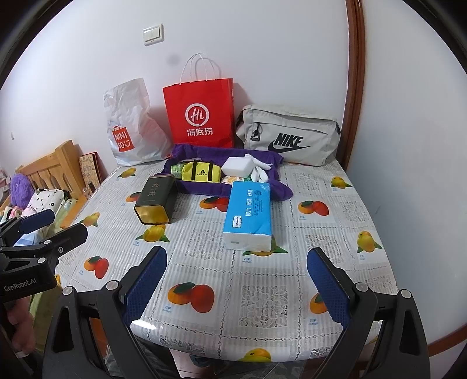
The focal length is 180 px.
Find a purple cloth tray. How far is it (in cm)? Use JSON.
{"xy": [182, 152], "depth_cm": 61.1}
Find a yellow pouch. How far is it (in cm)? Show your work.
Location: (193, 171)
Endpoints: (182, 169), (220, 173)
Span in the image = √((220 − 182)² + (173 − 169)²) = 38 px
Real span ≈ 10.8 cm
Distance from the camera = focal length × real span ÷ span in the image = 180 × 10.8 ÷ 38 = 51.2 cm
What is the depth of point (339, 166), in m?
0.588
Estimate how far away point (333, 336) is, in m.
0.195
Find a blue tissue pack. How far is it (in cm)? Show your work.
Location: (247, 224)
Endpoints: (226, 216), (270, 216)
Span in the image = 270 − 226 = 44 px
Real span ≈ 8.4 cm
Distance from the camera = focal length × real span ÷ span in the image = 180 × 8.4 ÷ 44 = 34.4 cm
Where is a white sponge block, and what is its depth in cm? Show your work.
Location: (235, 166)
Endpoints: (222, 166), (254, 167)
Span in the image = √((254 − 222)² + (167 − 166)²) = 32 px
Real span ≈ 8.9 cm
Distance from the camera = focal length × real span ÷ span in the image = 180 × 8.9 ÷ 32 = 50.1 cm
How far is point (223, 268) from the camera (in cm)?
31.3
